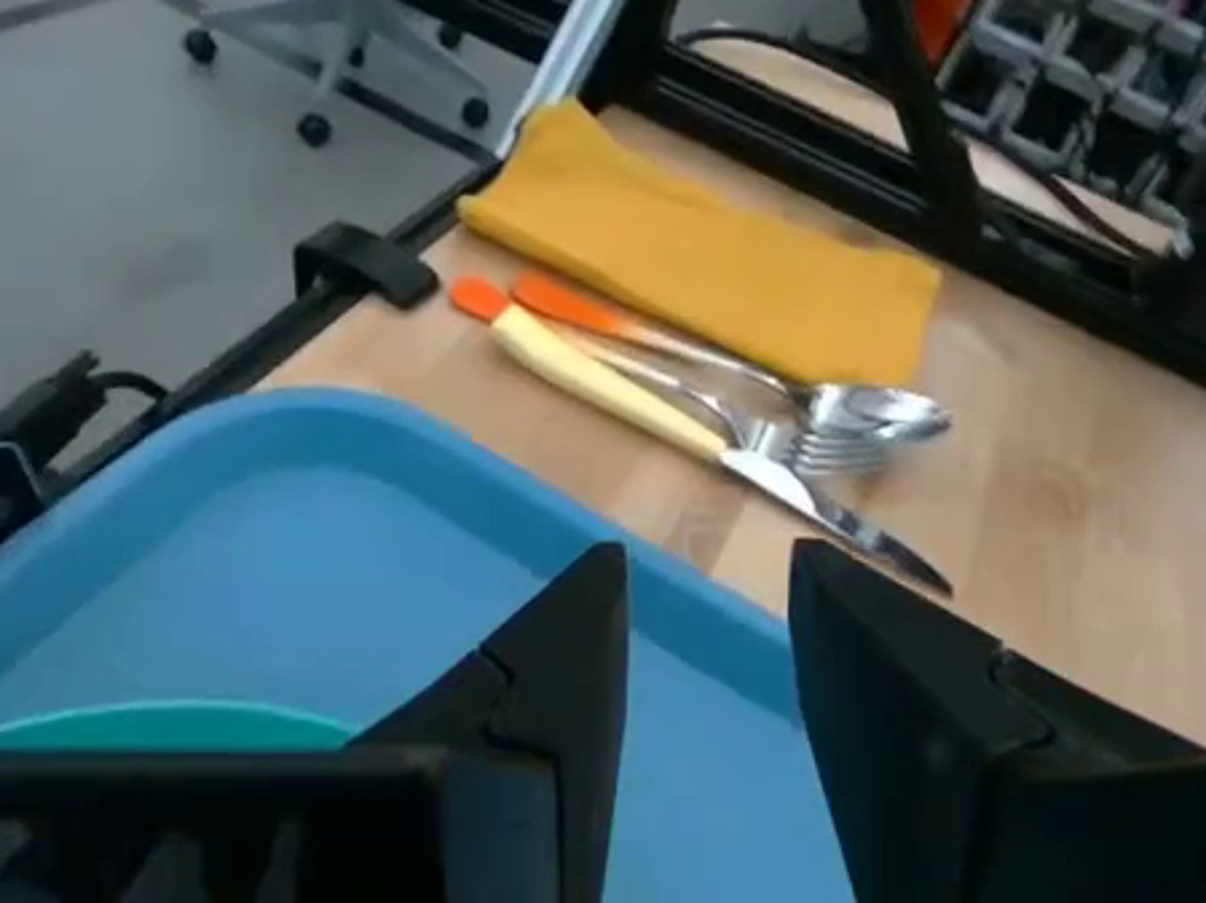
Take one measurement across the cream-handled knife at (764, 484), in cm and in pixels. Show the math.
Physical span ≈ 23.8 cm
Edge pixels: (450, 291), (938, 592)
Span in the image = sqrt((938 - 450)^2 + (592 - 291)^2) = 573 px
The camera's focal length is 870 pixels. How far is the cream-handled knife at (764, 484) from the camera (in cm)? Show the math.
Distance from the camera = focal length * physical span / span in the image = 870 * 23.8 / 573 = 36.1 cm
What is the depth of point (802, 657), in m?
0.10
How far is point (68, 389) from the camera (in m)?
0.27
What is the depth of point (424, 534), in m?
0.30
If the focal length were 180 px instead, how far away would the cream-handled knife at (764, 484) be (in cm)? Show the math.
Distance from the camera = focal length * physical span / span in the image = 180 * 23.8 / 573 = 7.5 cm
